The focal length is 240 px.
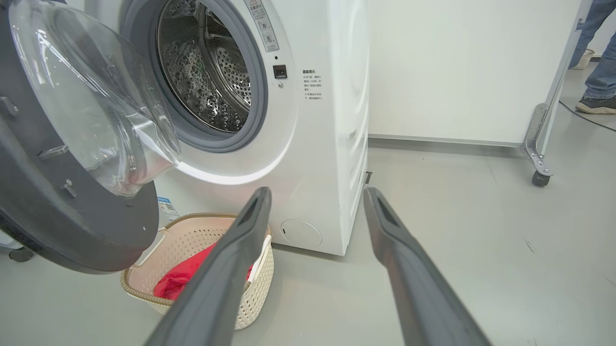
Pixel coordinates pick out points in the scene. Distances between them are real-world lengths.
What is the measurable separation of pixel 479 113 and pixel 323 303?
32.99 inches

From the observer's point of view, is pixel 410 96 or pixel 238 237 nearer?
pixel 238 237

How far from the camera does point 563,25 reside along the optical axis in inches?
23.07

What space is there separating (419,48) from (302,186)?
657mm

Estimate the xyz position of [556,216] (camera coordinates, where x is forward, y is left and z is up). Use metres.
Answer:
(0.632, -0.695, -0.073)

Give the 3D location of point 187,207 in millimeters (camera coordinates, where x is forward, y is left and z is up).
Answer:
(653, 332, -46)

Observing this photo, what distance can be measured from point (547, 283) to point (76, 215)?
815 millimetres

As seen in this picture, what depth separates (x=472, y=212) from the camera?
69.3 cm

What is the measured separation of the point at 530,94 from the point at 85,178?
1.118 meters

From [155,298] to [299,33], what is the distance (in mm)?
492

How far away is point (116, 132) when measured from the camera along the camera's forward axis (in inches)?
11.14

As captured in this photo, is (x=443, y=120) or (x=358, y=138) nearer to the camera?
(x=358, y=138)

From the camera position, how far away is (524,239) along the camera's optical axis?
59.0 centimetres

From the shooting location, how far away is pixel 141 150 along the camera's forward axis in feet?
1.012

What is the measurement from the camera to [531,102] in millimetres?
747

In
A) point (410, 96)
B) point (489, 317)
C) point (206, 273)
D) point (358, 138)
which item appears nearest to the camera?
point (206, 273)

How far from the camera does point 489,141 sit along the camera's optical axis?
34.45 inches

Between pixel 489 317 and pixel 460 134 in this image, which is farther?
pixel 460 134

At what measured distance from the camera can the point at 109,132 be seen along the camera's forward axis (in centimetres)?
27.7

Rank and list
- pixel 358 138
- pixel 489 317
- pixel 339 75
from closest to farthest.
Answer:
pixel 339 75 < pixel 489 317 < pixel 358 138

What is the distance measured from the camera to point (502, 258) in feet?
1.827

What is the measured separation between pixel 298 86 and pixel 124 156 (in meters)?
0.261

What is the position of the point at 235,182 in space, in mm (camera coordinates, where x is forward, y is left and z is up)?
(536, 165, 19)
